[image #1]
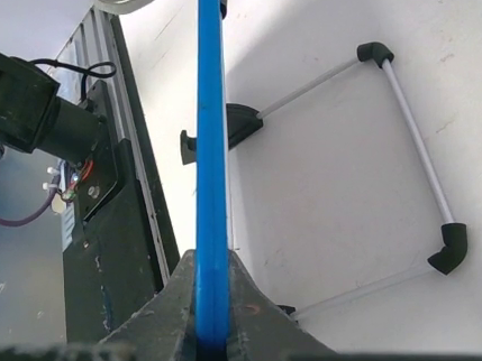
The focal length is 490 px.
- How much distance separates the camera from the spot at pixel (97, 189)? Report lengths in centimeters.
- About 50.2 centimetres.
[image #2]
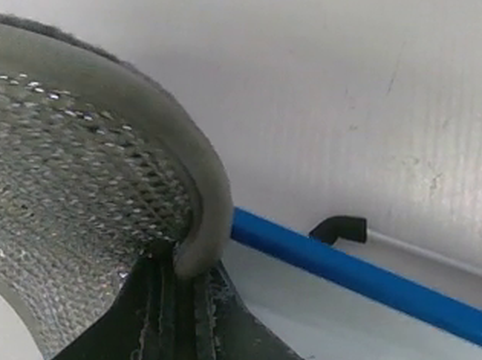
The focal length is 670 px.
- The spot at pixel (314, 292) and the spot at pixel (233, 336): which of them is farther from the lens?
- The spot at pixel (314, 292).
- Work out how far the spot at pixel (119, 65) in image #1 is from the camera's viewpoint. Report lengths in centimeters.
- About 59.3 centimetres.
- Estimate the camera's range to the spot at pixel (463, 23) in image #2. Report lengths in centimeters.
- About 28.0 centimetres.
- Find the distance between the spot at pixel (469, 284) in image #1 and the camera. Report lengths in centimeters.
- About 22.4 centimetres.
